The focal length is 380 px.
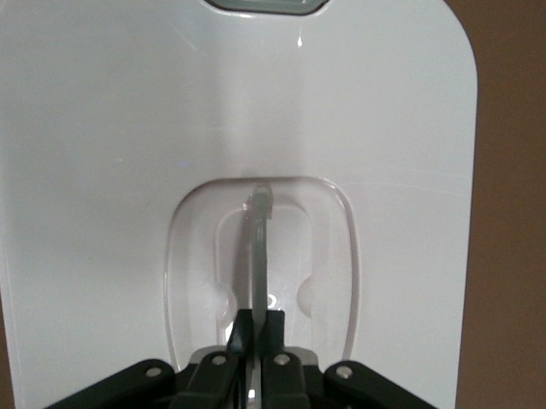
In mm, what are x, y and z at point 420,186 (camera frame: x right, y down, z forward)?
(77, -9, 192)

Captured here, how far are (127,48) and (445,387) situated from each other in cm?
24.0

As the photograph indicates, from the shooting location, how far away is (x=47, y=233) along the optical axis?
0.169 m

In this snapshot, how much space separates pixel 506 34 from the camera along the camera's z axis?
0.391 meters

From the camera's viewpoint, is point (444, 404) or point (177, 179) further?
point (444, 404)

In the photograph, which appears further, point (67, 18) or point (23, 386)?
point (23, 386)

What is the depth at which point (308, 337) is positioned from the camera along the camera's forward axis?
0.645ft

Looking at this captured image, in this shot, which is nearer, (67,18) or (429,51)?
(67,18)

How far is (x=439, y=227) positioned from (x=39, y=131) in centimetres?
19.6

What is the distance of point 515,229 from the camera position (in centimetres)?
42.6

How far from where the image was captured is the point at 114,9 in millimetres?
154

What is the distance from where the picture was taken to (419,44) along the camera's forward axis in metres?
0.178

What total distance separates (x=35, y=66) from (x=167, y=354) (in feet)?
0.466

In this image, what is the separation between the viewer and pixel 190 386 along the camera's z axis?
0.335ft

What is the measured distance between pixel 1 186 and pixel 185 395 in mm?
129

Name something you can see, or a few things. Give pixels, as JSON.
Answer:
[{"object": "clear top handle", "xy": [258, 249]}]

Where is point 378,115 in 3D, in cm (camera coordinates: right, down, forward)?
(5.2, -4.4, 18.2)

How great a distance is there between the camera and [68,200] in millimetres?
167
